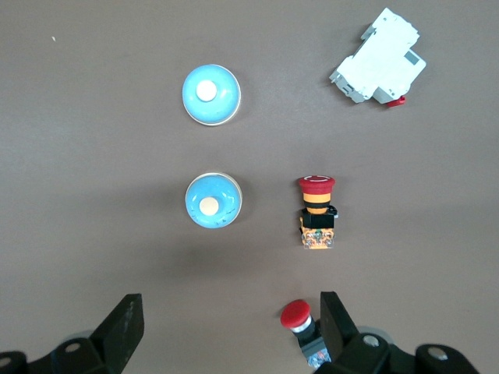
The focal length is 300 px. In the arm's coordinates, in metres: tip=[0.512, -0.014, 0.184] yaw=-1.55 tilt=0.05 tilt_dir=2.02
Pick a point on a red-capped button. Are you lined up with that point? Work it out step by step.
Red-capped button: at (295, 315)
Going straight down, the gripper lands at: (247, 217)
Error right in the picture: about 0.054 m
Error up in the picture: about -0.112 m
Picture right, in the arm's axes = (cos(yaw), sin(yaw)) = (cos(-1.55), sin(-1.55)) = (0.021, -1.000)
Picture up, in the arm's axes = (-sin(yaw), cos(yaw)) = (1.000, 0.021)
Move = error right * picture right + error up * picture up = 0.054 * (0.021, -1.000) + (-0.112) * (1.000, 0.021) = (-0.111, -0.056) m
Target = tip + move = (0.512, -0.014) + (-0.111, -0.056) = (0.401, -0.070) m
Length of the move = sqrt((-0.111)^2 + (-0.056)^2) = 0.124 m
Lined up (within 0.02 m)? 0.124 >= 0.02, so no
